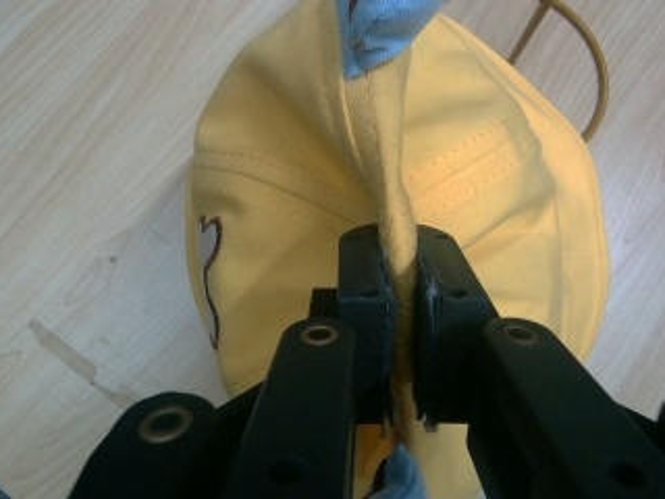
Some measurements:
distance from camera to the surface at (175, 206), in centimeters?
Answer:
31.3 centimeters
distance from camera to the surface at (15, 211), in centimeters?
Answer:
31.1 centimeters
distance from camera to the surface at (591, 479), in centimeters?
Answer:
4.5 centimeters
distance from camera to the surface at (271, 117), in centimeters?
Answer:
13.8 centimeters
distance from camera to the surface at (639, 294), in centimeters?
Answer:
30.4 centimeters
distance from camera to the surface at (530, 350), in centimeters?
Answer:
6.8 centimeters
